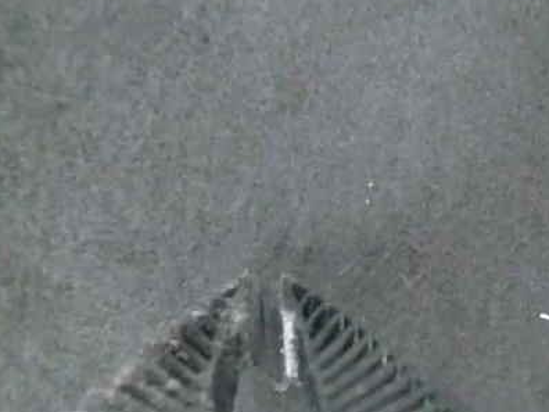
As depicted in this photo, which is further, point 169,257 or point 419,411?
point 169,257

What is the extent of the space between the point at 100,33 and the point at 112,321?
5.7 cm

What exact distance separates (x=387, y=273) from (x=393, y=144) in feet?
0.094

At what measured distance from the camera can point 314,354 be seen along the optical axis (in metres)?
0.104

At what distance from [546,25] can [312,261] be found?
7.5 cm

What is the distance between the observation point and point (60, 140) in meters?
0.127

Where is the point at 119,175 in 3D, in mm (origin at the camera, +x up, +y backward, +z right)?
(6, -129, -31)

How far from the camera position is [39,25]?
12.5 centimetres

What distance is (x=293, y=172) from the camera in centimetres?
13.4

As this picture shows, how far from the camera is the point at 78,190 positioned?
128mm

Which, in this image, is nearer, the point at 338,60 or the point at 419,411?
the point at 419,411

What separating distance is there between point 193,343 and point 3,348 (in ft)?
0.149

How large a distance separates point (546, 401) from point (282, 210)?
0.259 feet

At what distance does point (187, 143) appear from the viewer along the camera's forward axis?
0.130m

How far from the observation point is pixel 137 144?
12.9cm

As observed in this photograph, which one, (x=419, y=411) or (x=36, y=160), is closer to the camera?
(x=419, y=411)

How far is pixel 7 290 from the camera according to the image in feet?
0.417

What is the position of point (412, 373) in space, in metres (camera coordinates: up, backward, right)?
(-0.026, -0.096, 0.021)

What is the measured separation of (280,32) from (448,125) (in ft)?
0.138

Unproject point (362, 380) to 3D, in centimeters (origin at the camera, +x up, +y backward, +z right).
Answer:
(-2.7, -9.6, 1.4)

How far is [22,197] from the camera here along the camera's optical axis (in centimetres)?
12.7
